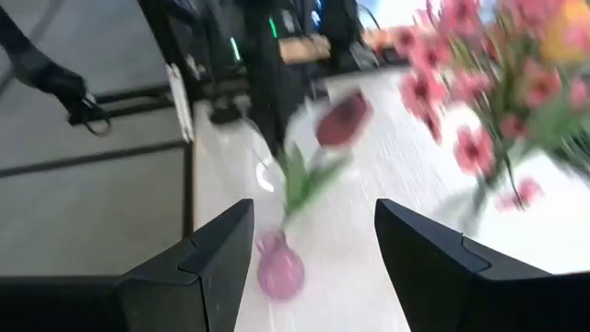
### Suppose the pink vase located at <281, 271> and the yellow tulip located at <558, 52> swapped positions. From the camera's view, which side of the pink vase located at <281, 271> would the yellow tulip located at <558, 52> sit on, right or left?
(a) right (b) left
(b) left

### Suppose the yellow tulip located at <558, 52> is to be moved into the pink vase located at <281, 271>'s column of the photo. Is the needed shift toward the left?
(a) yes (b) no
(a) yes

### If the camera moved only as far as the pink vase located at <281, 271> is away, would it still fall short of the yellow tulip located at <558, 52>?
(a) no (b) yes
(a) no

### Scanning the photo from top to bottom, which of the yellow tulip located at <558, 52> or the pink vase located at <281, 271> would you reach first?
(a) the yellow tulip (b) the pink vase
(a) the yellow tulip

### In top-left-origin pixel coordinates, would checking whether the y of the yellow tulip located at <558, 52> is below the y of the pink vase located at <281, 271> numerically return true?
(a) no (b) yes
(b) yes

